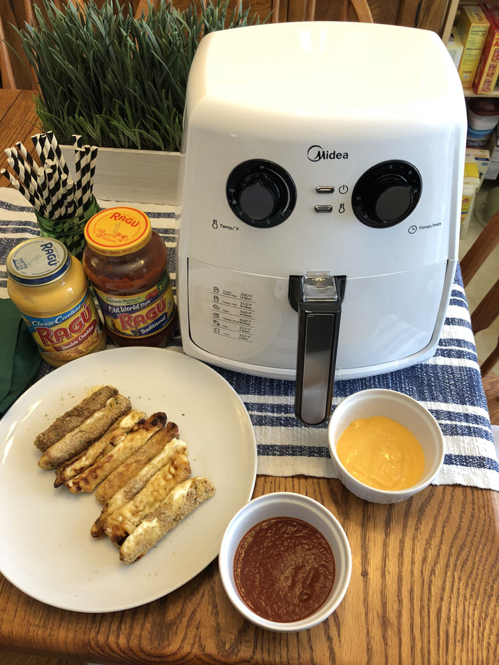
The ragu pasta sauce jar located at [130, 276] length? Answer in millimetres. 146 millimetres
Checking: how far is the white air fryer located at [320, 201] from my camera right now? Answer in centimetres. 58.7 centimetres
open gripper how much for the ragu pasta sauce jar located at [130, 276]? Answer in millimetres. 77 millimetres
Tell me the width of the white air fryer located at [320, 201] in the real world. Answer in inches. 9.6 inches
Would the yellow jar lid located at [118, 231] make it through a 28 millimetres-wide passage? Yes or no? no
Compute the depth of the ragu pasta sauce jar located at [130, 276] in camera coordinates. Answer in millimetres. 688 millimetres
